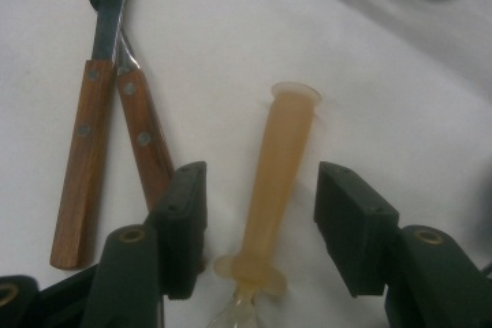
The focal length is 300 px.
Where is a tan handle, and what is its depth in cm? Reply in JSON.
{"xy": [85, 168], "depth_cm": 13.2}
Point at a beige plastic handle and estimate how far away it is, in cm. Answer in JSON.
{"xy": [246, 267], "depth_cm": 9.2}
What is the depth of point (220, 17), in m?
0.150
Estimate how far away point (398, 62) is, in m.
0.131
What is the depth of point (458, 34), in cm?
12.9
